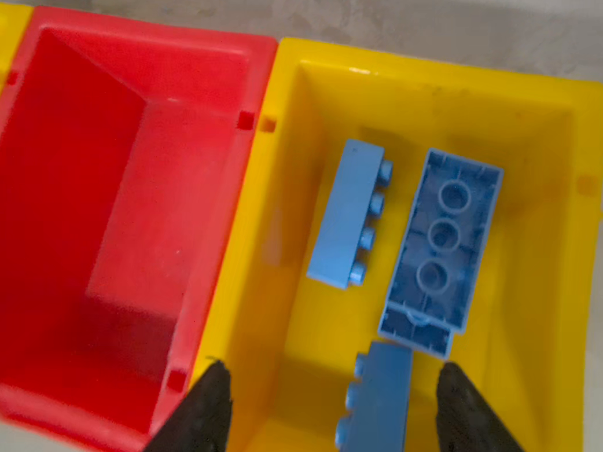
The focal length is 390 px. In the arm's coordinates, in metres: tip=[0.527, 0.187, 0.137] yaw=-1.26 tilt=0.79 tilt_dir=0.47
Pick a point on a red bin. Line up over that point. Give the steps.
Red bin: pixel (144, 36)
Spot straight below the gripper: (362, 362)
Error right in the picture ≈ -0.088 m
Error up in the picture ≈ 0.123 m
Picture right, in the arm's axes = (cos(yaw), sin(yaw)) = (cos(-1.26), sin(-1.26)) = (0.306, -0.952)
Picture up, in the arm's axes = (-sin(yaw), cos(yaw)) = (0.952, 0.306)
Move = error right · picture right + error up · picture up = -0.088 · (0.306, -0.952) + 0.123 · (0.952, 0.306) = (0.090, 0.121) m
New position = tip + move = (0.527, 0.187) + (0.090, 0.121) = (0.617, 0.308) m
Distance to move = √(0.090² + 0.121²) = 0.151 m
Already lined up (within 0.02 m)? 0.151 ≥ 0.02, so no
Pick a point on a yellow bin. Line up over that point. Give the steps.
Yellow bin: pixel (445, 73)
Spot straight below the gripper: (362, 362)
Error right in the picture ≈ 0.036 m
Error up in the picture ≈ 0.096 m
Picture right, in the arm's axes = (cos(yaw), sin(yaw)) = (cos(-1.26), sin(-1.26)) = (0.306, -0.952)
Picture up, in the arm's axes = (-sin(yaw), cos(yaw)) = (0.952, 0.306)
Move = error right · picture right + error up · picture up = 0.036 · (0.306, -0.952) + 0.096 · (0.952, 0.306) = (0.102, -0.005) m
New position = tip + move = (0.527, 0.187) + (0.102, -0.005) = (0.629, 0.182) m
Distance to move = √(0.102² + (-0.005)²) = 0.102 m
Already lined up (within 0.02 m)? 0.102 ≥ 0.02, so no
